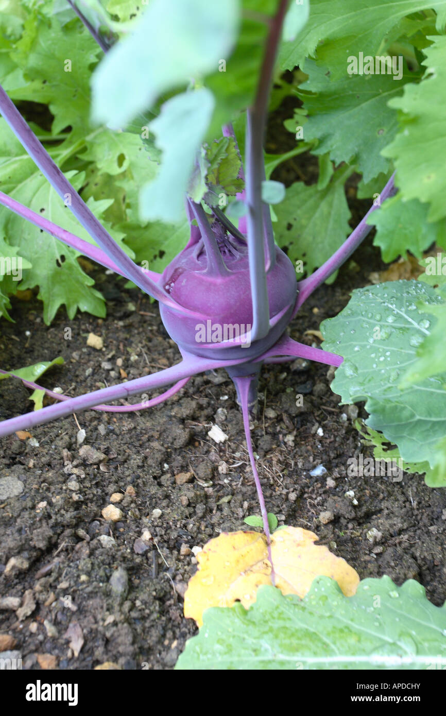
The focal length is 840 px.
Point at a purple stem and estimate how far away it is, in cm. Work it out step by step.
Pixel: (255, 227)
Endpoints: (249, 109), (259, 337)
Apparent span = √((259 - 249)² + (337 - 109)²) = 228 px
Actual span ≈ 11.3 cm
Distance from the camera = focal length · actual span / apparent span = 840 · 11.3 / 228 = 41.6 cm
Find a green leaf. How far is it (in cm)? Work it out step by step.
Pixel: (175, 154)
Endpoints: (155, 220), (194, 91)
Apparent span = √((194 - 155)² + (220 - 91)²) = 135 px
Actual span ≈ 5.0 cm
Distance from the camera = focal length · actual span / apparent span = 840 · 5.0 / 135 = 31.1 cm
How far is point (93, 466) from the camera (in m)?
0.566
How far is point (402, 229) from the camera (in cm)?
45.7
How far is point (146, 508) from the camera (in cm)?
54.8
